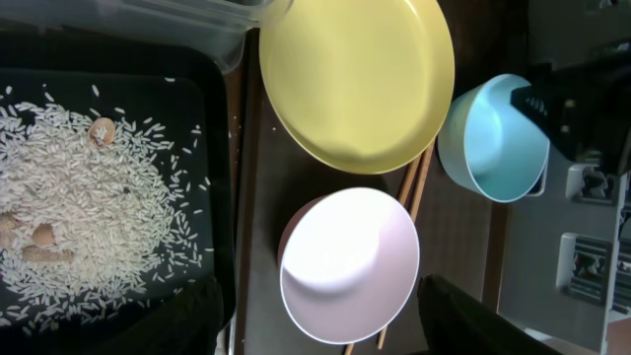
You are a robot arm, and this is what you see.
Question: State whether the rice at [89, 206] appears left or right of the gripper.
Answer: left

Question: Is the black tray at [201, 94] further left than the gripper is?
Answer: yes

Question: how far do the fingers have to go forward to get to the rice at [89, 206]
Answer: 4.0 in

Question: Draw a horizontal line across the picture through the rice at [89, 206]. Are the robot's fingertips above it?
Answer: no

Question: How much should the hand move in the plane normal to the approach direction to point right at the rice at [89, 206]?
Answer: left: 5.7 in, down: 1.3 in

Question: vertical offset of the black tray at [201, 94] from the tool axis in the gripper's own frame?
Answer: up: 1.0 in

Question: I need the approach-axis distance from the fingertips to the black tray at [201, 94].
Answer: 6.4 in

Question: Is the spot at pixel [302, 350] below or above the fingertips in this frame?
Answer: below

